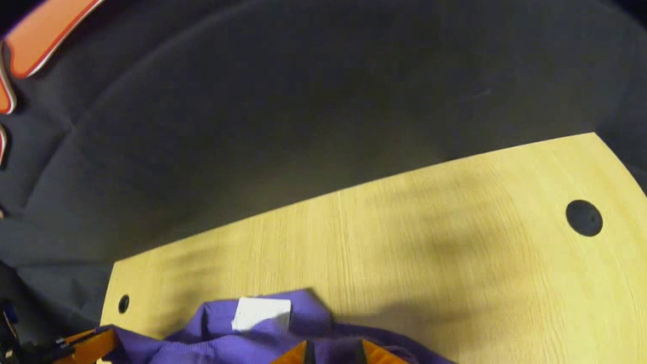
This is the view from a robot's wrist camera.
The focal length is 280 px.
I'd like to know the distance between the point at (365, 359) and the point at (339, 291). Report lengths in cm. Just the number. 18.9
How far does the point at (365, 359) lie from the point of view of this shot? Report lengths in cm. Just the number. 10.7
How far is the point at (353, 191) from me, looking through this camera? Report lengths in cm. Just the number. 39.8
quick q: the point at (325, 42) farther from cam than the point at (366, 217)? Nope
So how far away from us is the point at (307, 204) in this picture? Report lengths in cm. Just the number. 41.5
